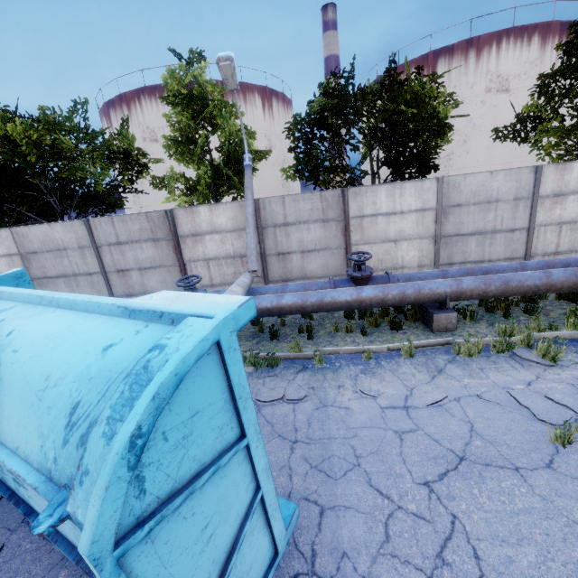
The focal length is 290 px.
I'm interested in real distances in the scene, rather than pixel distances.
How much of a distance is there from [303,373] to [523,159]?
82.0m

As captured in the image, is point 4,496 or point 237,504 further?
point 4,496

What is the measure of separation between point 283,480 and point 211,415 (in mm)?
2512

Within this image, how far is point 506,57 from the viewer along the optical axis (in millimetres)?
58000

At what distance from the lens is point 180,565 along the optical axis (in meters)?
1.88

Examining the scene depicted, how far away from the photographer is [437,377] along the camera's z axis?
5613mm

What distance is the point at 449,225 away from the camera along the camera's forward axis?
938 centimetres

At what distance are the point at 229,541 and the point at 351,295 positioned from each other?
554cm

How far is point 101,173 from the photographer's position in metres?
12.1

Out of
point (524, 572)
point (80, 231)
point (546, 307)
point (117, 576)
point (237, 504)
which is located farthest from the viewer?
point (80, 231)

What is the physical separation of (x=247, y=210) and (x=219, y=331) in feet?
24.8

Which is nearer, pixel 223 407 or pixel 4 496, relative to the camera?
pixel 223 407

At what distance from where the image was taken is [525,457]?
12.6ft

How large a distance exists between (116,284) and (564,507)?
12.1 metres

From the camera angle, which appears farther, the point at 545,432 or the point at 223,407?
the point at 545,432

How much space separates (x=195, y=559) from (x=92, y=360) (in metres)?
1.61

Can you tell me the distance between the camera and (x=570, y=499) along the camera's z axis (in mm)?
3281

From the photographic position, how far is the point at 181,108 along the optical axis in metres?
15.0

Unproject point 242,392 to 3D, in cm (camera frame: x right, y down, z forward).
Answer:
(-37, 83, 233)

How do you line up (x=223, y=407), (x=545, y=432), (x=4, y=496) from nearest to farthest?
(x=223, y=407) → (x=4, y=496) → (x=545, y=432)

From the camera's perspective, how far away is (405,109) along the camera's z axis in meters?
11.4

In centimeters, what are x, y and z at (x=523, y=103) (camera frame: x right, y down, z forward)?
(4866, -3853, 6000)

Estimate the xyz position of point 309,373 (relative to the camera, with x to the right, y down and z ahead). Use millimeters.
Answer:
(436, 1812, 6203)
